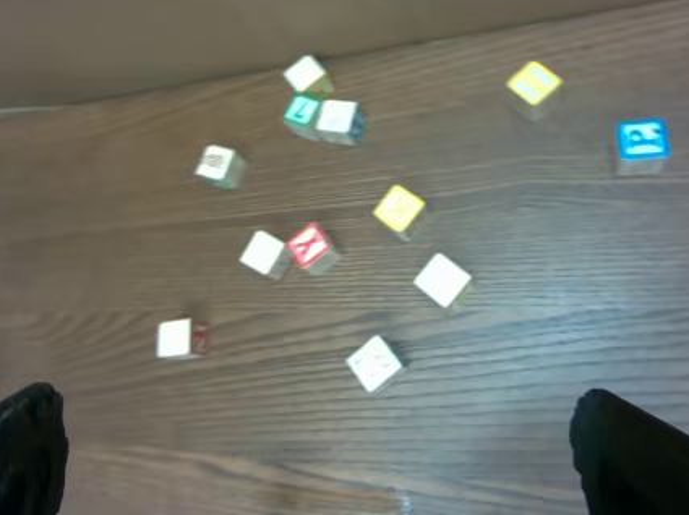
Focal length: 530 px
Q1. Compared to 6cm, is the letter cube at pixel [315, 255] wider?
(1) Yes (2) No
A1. 2

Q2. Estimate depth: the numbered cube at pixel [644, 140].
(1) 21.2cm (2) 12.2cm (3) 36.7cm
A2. 3

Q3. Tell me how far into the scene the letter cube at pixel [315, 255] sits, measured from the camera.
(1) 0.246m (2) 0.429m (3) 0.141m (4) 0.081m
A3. 2

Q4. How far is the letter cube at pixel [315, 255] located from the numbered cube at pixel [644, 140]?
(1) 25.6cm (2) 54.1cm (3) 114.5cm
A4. 1

